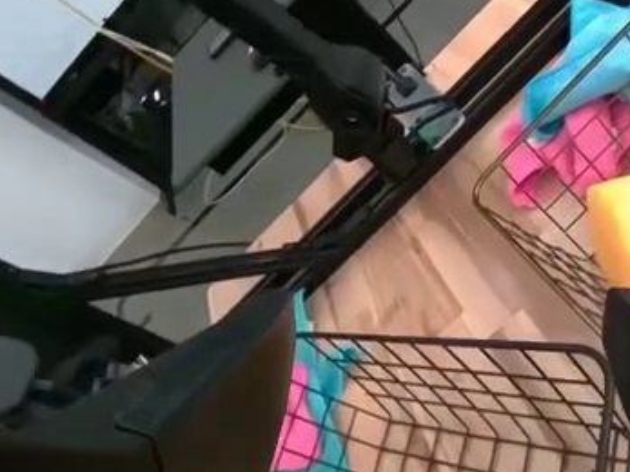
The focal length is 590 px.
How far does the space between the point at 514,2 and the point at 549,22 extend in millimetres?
100

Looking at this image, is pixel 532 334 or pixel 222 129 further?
pixel 222 129

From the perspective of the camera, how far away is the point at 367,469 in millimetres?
529

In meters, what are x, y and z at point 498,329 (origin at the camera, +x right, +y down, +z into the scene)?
(0.158, 0.081, 0.496)

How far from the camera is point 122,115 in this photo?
3701 mm

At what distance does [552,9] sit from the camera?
0.643 meters

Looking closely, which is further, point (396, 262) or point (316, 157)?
point (316, 157)

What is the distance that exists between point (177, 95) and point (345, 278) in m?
0.869

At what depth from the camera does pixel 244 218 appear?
3039 mm

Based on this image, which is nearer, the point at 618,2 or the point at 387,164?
the point at 618,2

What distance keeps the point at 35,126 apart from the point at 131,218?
766mm

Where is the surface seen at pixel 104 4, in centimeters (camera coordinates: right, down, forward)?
(-113.5, -126.6, 336.0)

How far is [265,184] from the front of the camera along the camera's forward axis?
3.077 meters

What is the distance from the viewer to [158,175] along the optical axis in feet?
12.656

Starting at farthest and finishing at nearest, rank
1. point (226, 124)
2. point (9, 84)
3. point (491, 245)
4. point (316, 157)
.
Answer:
point (9, 84)
point (316, 157)
point (226, 124)
point (491, 245)

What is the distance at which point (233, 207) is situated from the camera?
3.215 meters

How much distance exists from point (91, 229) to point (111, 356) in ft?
10.955

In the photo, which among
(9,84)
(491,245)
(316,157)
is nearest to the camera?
(491,245)

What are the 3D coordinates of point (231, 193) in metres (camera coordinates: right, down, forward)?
(-0.441, -0.236, 3.319)

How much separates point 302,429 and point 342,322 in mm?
121

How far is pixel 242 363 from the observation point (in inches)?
3.24

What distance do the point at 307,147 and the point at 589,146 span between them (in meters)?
2.500

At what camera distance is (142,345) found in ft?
2.370
